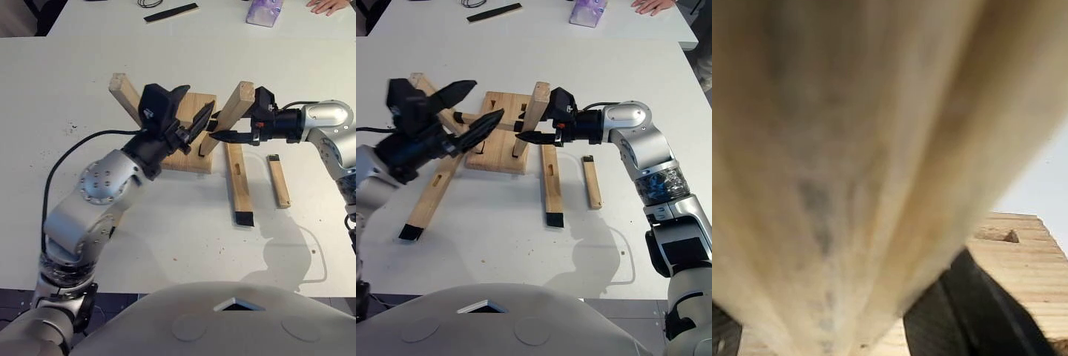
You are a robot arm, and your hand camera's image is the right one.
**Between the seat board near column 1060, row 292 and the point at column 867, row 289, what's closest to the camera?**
That would be the point at column 867, row 289.

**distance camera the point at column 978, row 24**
Maybe 1.7 inches.

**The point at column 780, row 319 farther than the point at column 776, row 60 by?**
My estimate is 1.1 inches.

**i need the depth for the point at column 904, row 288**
About 2.7 inches from the camera.

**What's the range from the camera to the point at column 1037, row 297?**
Depth: 6.7 inches.

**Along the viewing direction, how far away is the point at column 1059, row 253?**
7.6 inches from the camera.

